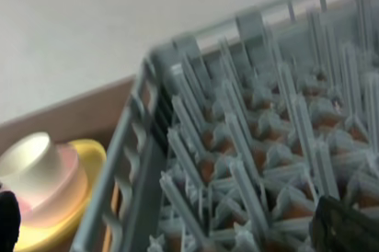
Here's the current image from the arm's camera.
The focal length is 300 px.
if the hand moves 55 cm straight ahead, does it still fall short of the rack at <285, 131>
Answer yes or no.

No

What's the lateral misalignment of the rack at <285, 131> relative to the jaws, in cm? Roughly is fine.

Maybe 13 cm right.

